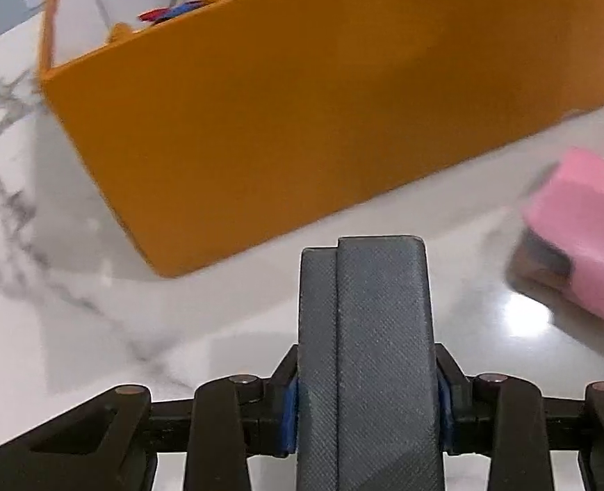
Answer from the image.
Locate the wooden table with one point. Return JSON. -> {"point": null}
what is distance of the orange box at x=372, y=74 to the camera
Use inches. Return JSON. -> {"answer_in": 7.2}
